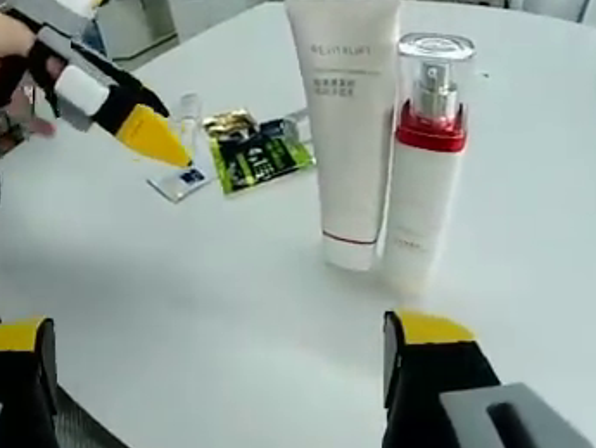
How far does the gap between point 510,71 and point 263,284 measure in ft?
1.716

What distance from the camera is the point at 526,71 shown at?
0.488m

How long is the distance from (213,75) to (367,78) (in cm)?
50.0

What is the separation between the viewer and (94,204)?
35.7cm

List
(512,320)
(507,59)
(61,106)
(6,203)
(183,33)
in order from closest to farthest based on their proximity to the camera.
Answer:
(61,106) → (512,320) → (6,203) → (507,59) → (183,33)

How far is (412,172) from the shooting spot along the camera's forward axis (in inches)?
7.19

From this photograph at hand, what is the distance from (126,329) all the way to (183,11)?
3.003 m

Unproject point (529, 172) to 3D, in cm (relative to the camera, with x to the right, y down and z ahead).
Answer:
(24.4, -3.9, 32.1)

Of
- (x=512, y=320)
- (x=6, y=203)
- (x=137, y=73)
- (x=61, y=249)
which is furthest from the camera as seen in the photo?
(x=137, y=73)

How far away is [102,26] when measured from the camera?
2869 millimetres

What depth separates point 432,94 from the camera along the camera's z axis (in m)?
0.159

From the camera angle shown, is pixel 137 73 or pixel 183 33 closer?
pixel 137 73

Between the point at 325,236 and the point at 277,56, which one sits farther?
the point at 277,56

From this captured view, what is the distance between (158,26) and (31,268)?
3786 mm

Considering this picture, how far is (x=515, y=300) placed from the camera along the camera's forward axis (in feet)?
0.752

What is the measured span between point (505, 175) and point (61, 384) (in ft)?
1.384

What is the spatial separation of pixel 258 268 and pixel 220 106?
31.1 cm

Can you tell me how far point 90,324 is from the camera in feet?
0.803

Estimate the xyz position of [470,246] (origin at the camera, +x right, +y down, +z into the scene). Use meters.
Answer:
(0.140, 0.023, 0.271)

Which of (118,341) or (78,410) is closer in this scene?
(78,410)

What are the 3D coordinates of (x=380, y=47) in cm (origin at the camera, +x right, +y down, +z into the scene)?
(4.4, -8.2, 15.9)

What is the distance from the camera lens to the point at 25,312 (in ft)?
0.816

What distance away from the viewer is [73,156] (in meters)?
0.441
